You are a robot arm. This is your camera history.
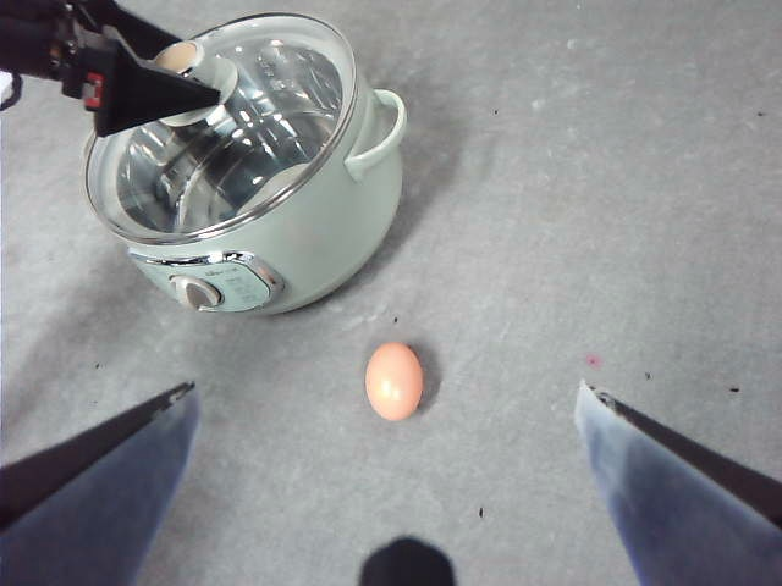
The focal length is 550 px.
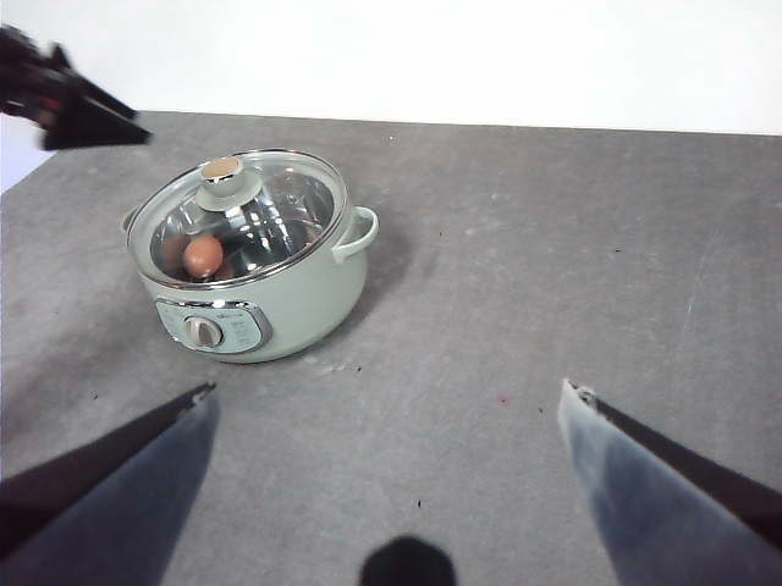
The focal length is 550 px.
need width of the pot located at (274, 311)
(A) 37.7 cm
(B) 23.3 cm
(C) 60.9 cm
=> B
